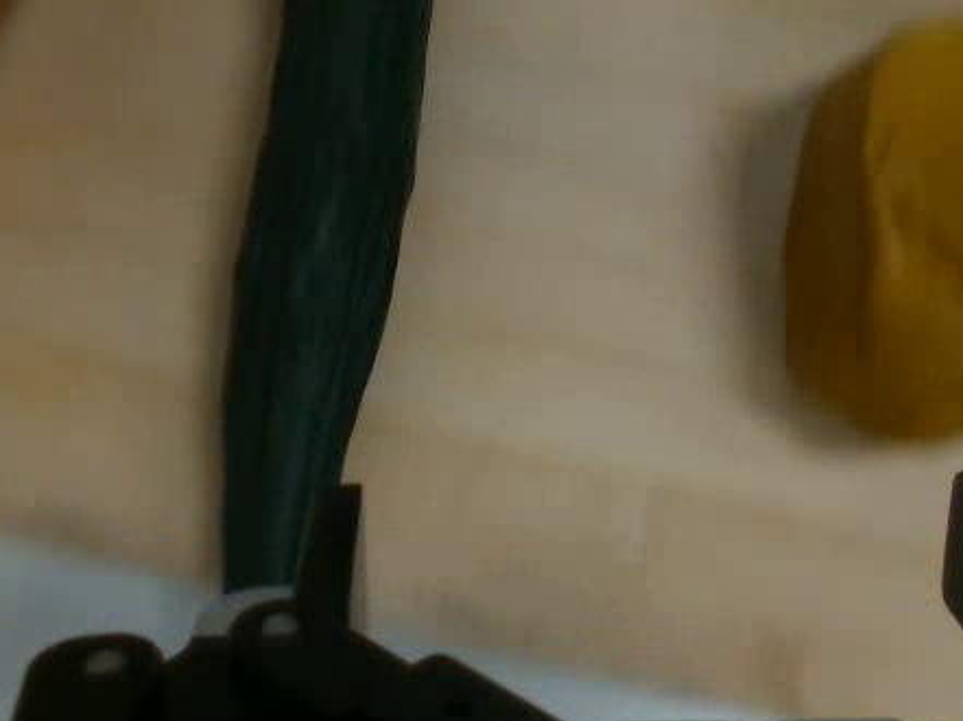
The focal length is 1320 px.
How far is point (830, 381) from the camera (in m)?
0.30
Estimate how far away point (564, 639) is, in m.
0.29
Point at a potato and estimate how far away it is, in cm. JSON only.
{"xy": [931, 237], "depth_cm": 27.8}
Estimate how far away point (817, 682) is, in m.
0.29
